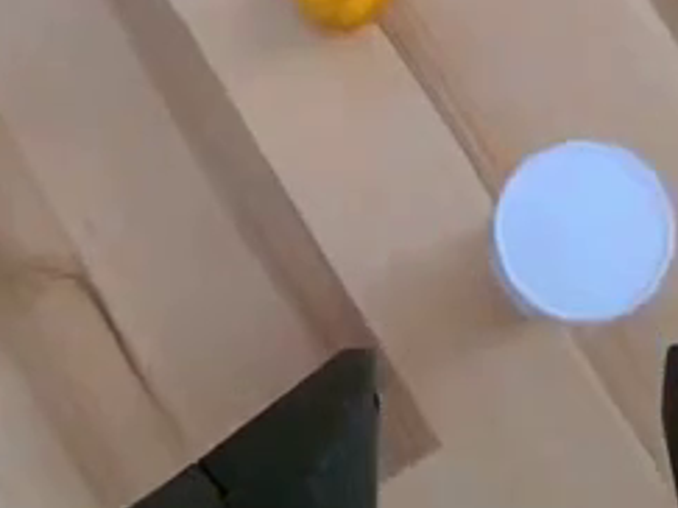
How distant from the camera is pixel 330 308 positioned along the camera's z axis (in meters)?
0.193

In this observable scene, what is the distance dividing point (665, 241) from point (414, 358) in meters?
0.077

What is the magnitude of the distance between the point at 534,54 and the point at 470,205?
0.036m

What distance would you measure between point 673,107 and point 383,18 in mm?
65

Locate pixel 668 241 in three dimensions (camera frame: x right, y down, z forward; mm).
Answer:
(46, -2, 122)

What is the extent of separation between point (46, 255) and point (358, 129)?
0.071 m

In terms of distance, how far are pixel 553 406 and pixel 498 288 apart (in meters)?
0.027

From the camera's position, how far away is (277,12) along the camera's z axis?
19.8 cm

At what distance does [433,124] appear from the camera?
7.57 inches

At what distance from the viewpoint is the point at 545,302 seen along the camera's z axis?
125 mm

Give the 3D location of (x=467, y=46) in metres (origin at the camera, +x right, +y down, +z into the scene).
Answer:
(0.028, -0.045, 0.192)

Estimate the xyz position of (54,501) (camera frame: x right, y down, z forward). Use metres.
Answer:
(-0.058, 0.051, 0.197)

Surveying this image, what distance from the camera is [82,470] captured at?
7.75 inches

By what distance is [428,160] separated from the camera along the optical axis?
19.2 cm

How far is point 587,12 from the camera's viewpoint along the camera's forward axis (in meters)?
0.189

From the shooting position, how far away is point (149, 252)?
0.198 m

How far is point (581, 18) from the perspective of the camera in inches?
7.46

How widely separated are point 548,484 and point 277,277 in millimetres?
71
